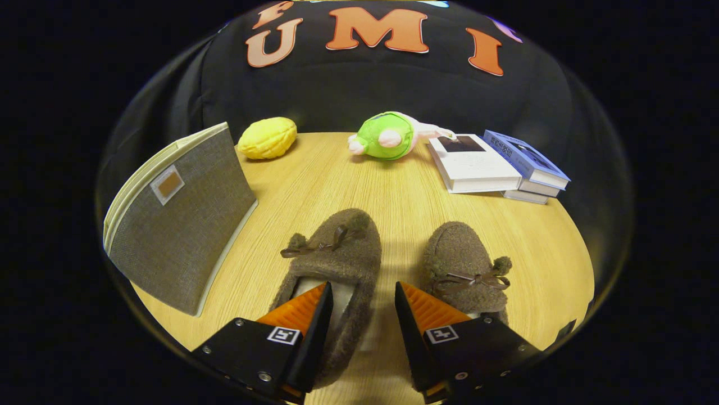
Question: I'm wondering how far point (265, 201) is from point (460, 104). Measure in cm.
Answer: about 68.0 centimetres

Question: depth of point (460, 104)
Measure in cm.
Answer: about 47.7 centimetres

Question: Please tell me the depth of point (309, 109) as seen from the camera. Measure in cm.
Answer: about 57.9 centimetres

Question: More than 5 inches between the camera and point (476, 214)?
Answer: yes

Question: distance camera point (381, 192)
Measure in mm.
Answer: about 326 millimetres

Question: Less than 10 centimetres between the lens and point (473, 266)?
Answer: no

